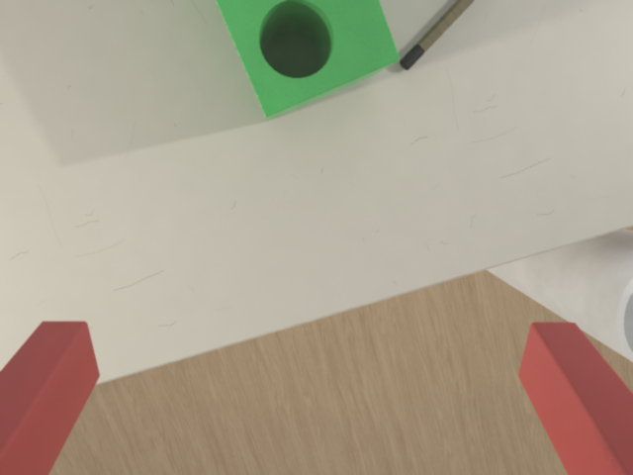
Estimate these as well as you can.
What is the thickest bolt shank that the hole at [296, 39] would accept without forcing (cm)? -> 3.5 cm.
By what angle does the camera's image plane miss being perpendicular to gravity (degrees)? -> 12°.
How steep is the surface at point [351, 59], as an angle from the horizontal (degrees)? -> 0°.
